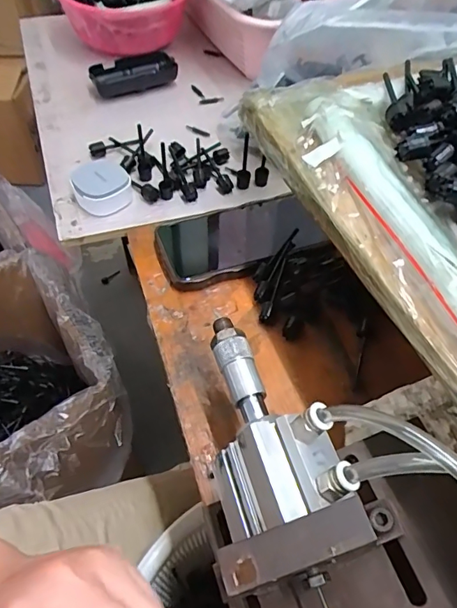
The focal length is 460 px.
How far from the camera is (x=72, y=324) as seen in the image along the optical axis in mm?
698

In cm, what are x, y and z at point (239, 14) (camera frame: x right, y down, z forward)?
(1.4, -35.2, 56.4)

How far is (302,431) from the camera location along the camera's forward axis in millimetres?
237

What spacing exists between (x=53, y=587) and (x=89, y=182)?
1.236 ft

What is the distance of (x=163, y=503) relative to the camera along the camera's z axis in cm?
50.3

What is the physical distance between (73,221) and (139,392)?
1049 millimetres

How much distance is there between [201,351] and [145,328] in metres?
1.035

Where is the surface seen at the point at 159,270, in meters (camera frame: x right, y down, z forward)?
(-0.064, -0.031, 0.423)

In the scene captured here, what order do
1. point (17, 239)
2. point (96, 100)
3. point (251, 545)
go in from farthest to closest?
point (17, 239) → point (96, 100) → point (251, 545)

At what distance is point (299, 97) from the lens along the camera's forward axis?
1.127ft

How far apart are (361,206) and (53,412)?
50.6 cm

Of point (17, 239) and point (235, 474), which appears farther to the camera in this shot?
point (17, 239)

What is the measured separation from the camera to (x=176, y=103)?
0.596 m

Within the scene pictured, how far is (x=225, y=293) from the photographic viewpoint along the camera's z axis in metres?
0.408

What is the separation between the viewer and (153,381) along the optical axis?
1.439 metres

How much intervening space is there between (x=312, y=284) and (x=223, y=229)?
200 mm

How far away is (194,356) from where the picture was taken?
37.1 cm

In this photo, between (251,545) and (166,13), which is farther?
(166,13)

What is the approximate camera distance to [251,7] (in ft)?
1.862

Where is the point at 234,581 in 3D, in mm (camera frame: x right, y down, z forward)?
(3, 124, 200)

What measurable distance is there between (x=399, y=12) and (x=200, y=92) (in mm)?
354

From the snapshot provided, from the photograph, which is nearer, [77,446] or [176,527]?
[176,527]

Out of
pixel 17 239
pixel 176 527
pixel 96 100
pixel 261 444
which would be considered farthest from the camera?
pixel 17 239
